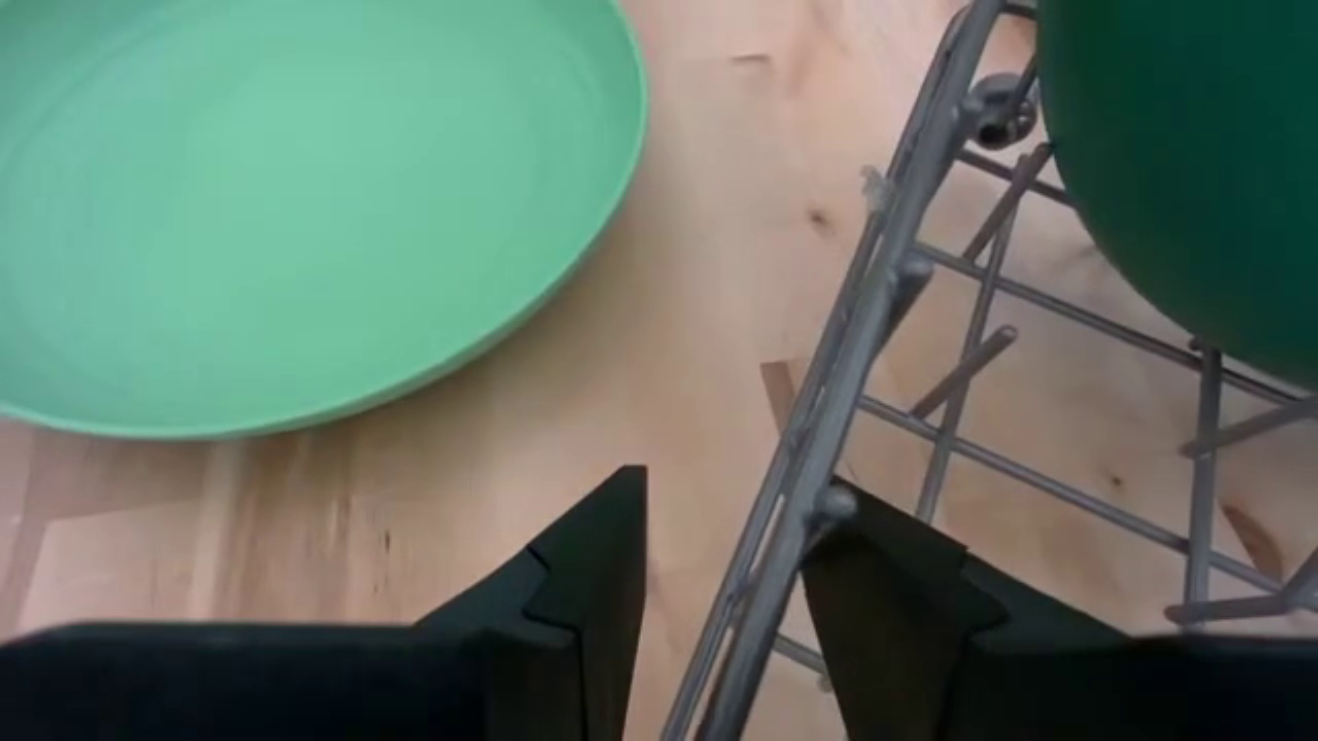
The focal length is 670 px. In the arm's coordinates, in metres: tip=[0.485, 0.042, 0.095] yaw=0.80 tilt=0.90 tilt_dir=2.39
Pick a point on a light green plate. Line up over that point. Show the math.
Light green plate: pixel (314, 175)
Where the gripper would land: (709, 605)
Error right in the image ≈ -0.151 m
Error up in the image ≈ 0.160 m
Image right, in the arm's axes = (cos(yaw), sin(yaw)) = (cos(0.80), sin(0.80)) = (0.697, 0.717)
Image up, in the arm's axes = (-sin(yaw), cos(yaw)) = (-0.717, 0.697)
Move = error right × image right + error up × image up = -0.151 × (0.697, 0.717) + 0.160 × (-0.717, 0.697) = (-0.220, 0.003) m
New position = tip + move = (0.485, 0.042) + (-0.220, 0.003) = (0.265, 0.045) m
Distance to move = √((-0.220)² + 0.003²) = 0.220 m
Lined up already (within 0.02 m)? 0.220 ≥ 0.02, so no
